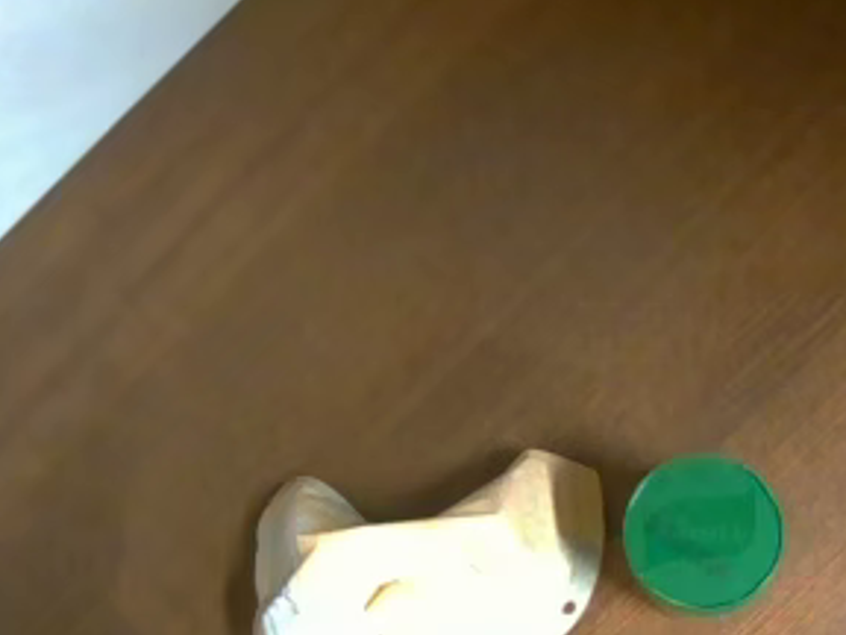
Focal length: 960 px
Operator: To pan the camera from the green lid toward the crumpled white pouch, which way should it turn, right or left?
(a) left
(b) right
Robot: a
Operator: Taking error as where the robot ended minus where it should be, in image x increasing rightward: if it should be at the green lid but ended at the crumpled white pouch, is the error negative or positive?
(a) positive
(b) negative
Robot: b
